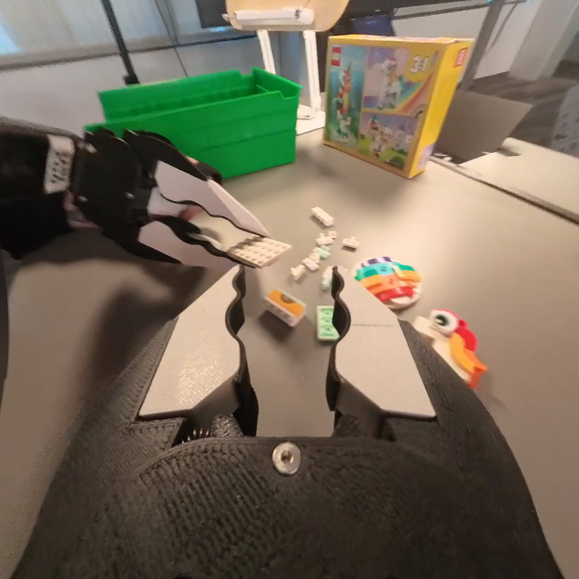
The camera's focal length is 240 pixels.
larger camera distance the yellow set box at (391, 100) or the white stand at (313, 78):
the white stand
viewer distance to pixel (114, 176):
19.3 cm
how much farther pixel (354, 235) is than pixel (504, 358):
10.3 cm
